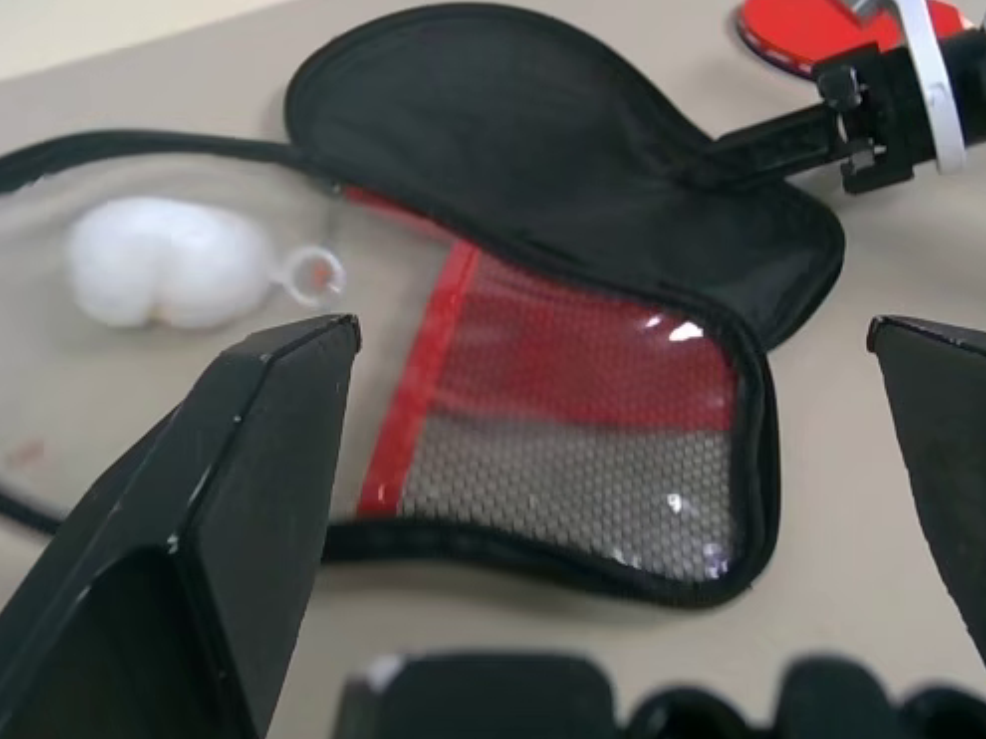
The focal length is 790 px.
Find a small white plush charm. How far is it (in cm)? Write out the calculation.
Pixel: (148, 259)
Edge pixels: (68, 260), (340, 267)
Span in the image = √((340 − 68)² + (267 − 260)²) = 272 px
Real span ≈ 9.1 cm
Distance from the camera = focal length × real span ÷ span in the image = 790 × 9.1 ÷ 272 = 26.4 cm
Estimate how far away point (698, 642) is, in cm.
20.8
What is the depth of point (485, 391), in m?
0.260
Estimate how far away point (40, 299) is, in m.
0.278
